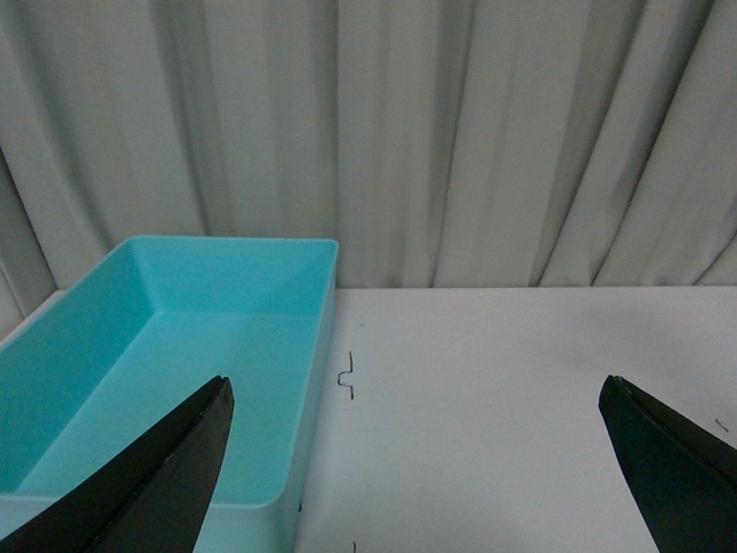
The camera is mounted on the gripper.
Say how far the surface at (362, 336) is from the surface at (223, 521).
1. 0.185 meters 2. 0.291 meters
2
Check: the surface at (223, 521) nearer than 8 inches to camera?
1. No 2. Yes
1
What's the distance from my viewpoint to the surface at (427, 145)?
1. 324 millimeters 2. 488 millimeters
2
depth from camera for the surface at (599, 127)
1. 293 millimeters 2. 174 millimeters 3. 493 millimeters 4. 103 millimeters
3
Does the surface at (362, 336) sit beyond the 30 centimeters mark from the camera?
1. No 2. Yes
2
